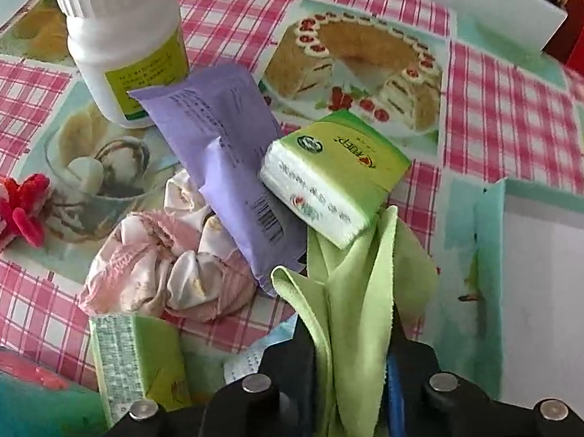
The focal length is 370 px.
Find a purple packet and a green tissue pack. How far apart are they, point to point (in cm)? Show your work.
Purple packet: pixel (227, 157), depth ≈ 13.1 cm
Green tissue pack: pixel (334, 175), depth ≈ 13.6 cm
Difference in the image plane ≈ 4.1 cm
Depth difference = 13.6 − 13.1 = 0.5 cm
Distance = √(difference in the image plane² + depth difference²) = √(4.1² + 0.5²) = 4.1 cm
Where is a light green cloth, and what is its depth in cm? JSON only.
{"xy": [358, 282], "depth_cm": 11.4}
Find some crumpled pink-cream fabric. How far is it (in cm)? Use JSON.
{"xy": [155, 264], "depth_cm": 12.9}
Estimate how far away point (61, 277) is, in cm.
13.8
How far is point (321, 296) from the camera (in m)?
0.108
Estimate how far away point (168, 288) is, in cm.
12.6
